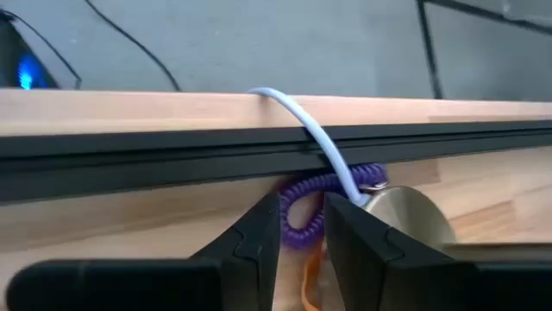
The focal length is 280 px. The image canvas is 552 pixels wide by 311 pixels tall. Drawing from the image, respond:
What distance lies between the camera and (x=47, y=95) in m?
0.10

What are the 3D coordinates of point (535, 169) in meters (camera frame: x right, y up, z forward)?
(0.219, -0.010, 0.236)

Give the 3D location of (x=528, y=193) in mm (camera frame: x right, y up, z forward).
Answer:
(204, -29, 226)

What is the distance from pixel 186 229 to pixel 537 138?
0.861ft

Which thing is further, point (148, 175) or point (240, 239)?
point (148, 175)

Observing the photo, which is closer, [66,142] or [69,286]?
[69,286]

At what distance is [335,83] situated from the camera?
3.552 feet

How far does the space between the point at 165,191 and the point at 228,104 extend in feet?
0.16

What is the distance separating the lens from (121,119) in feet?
0.37

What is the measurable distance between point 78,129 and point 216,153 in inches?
2.10

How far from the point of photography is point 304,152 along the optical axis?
0.13 m

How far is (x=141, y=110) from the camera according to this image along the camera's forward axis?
118 millimetres

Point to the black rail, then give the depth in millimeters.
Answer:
[173, 142], 104 millimeters

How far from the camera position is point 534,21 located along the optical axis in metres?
1.93

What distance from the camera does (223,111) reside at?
0.13 meters

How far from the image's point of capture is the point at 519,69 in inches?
68.26

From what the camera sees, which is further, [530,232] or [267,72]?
[267,72]
